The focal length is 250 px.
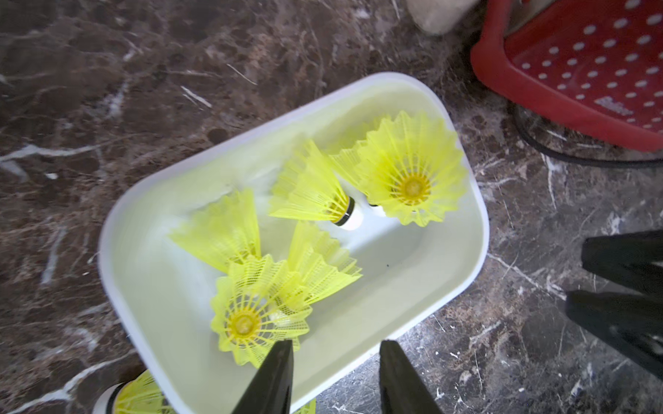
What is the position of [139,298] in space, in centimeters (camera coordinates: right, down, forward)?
(-11.4, 5.1, 14.7)

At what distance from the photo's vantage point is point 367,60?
0.797ft

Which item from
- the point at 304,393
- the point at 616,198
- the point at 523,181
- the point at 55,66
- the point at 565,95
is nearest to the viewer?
the point at 304,393

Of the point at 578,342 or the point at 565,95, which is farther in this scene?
the point at 578,342

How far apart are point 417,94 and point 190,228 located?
0.599 feet

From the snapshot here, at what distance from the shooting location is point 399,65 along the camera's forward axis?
25.0 centimetres

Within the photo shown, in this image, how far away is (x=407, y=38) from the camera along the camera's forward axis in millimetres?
252

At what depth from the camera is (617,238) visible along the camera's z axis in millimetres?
109

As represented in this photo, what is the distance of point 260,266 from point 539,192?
315 mm

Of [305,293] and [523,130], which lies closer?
[305,293]

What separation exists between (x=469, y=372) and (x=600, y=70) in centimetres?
29.0

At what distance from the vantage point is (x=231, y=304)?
18.0 cm

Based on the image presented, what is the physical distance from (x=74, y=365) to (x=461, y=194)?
0.317m

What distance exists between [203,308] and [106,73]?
0.627ft

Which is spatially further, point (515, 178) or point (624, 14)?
point (515, 178)

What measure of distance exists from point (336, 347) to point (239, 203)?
0.409ft

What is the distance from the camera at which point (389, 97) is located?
0.621 feet

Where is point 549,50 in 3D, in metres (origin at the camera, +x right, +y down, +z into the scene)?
(0.180, -0.121, 0.203)

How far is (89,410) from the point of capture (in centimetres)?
19.2

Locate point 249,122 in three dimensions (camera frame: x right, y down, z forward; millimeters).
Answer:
(-71, -70, 220)

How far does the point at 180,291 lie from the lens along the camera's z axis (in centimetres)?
19.1

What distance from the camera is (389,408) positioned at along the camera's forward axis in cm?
7.8

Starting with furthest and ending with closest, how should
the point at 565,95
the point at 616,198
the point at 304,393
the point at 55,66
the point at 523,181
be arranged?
the point at 616,198 > the point at 523,181 > the point at 565,95 > the point at 55,66 > the point at 304,393
